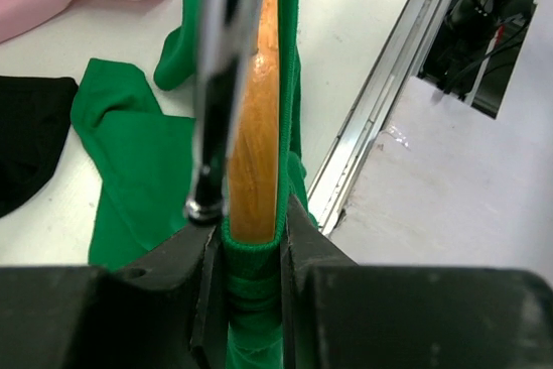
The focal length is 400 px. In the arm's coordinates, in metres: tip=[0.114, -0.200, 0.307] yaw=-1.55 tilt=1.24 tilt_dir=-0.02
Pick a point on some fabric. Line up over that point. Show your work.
Fabric: at (13, 125)
Where the gripper would land: (259, 201)
Offset right in the picture ≈ -0.269 m
Offset up in the picture ≈ 0.151 m
Picture right, in the arm's axes = (cos(yaw), sin(yaw)) = (cos(-1.55), sin(-1.55)) = (0.021, -1.000)
Picture up, in the arm's axes = (-sin(yaw), cos(yaw)) = (1.000, 0.021)
Move = offset right × picture right + offset up × picture up = -0.269 × (0.021, -1.000) + 0.151 × (1.000, 0.021) = (0.145, 0.272) m
Target = tip + move = (0.114, -0.200) + (0.145, 0.272) = (0.259, 0.072) m
Length of the move = √(0.145² + 0.272²) = 0.308 m
Already lined up (within 0.02 m)? 0.308 ≥ 0.02, so no
